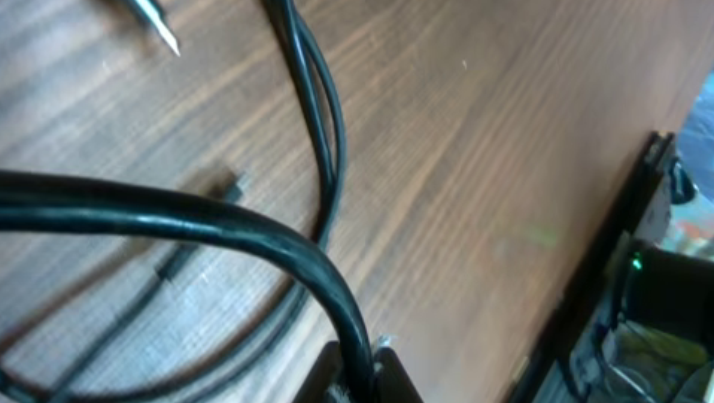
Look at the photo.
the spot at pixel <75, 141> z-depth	130 millimeters.
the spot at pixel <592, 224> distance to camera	391 millimeters.
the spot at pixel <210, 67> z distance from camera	152 millimeters.
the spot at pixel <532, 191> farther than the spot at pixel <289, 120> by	136 millimeters.
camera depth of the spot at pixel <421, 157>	230 millimeters.
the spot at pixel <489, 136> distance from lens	265 millimeters.
